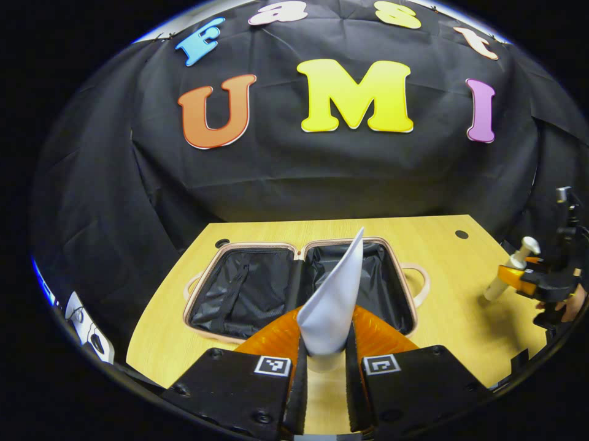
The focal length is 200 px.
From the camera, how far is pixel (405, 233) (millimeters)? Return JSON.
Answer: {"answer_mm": 549}
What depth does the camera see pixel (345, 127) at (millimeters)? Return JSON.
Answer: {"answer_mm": 479}
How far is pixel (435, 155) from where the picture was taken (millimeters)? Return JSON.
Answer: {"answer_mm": 459}
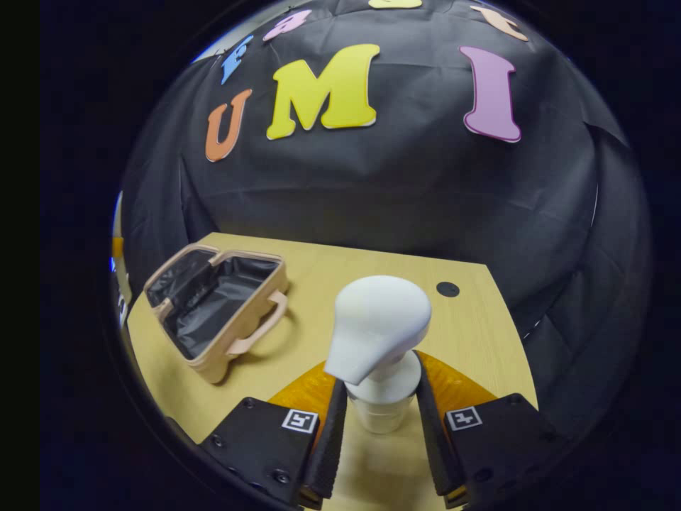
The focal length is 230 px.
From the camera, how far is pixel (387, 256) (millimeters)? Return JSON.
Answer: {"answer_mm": 654}
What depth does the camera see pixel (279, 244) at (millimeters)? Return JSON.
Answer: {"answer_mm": 771}
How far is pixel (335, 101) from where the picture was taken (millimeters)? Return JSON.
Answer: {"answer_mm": 514}
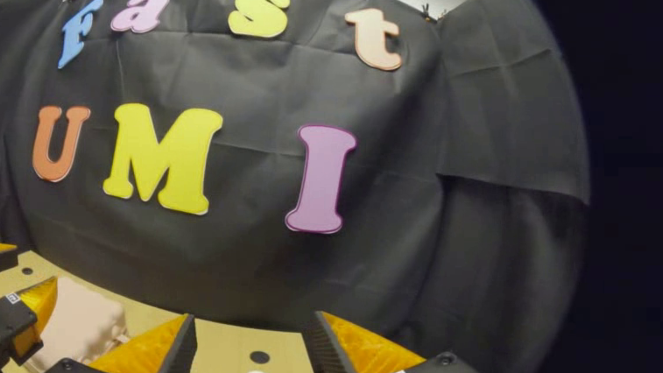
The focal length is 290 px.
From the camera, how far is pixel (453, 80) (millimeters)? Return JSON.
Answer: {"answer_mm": 910}
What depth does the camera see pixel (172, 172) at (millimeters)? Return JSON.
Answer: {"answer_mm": 679}
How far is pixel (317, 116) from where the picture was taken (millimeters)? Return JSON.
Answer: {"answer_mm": 765}
